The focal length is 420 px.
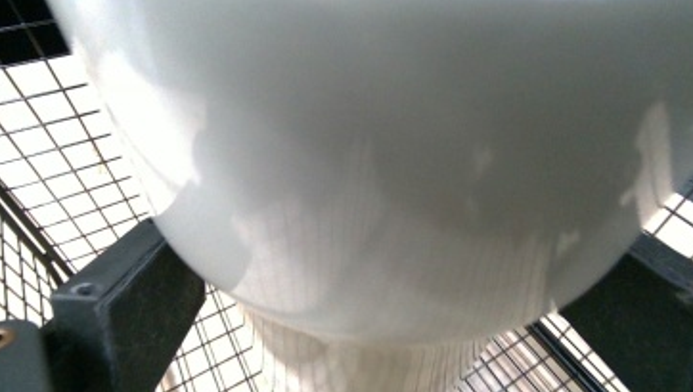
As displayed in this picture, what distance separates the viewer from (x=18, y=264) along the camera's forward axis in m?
0.24

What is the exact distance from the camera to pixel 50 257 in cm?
19.7

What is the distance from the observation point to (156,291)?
73 millimetres

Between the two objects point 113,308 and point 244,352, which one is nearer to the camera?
point 113,308

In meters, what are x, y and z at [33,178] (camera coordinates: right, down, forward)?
(-0.223, -0.012, 0.288)

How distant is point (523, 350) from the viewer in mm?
215

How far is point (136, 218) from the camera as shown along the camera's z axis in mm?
264

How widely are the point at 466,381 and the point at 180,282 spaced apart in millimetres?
168

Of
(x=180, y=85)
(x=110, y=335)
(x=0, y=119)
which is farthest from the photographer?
(x=0, y=119)

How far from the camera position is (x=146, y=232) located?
79mm

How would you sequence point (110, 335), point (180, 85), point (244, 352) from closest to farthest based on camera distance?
point (180, 85), point (110, 335), point (244, 352)

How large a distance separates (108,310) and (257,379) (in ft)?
0.52

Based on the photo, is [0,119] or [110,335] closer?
[110,335]

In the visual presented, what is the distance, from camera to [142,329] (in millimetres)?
69

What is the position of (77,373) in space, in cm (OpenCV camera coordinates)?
(-4.0, 2.7, 6.1)

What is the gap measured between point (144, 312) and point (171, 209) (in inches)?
0.94

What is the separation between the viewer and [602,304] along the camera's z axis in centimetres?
7.7

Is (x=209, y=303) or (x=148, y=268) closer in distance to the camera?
(x=148, y=268)

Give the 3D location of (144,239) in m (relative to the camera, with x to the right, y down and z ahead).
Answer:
(-0.037, 0.008, 0.076)

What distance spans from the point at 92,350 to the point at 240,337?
0.533ft

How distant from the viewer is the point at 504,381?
204 millimetres

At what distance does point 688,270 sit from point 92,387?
0.10 m
